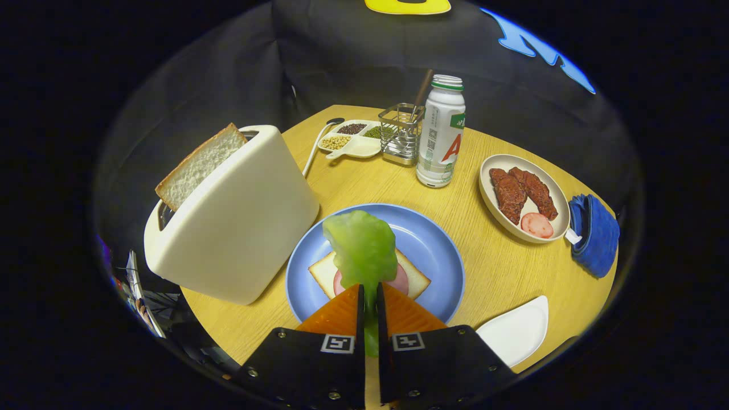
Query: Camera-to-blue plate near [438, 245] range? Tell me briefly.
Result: About 0.201 m from the camera.
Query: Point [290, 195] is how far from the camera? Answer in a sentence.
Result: It's about 0.194 m away.
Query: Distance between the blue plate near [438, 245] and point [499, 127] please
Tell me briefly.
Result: ~0.485 m
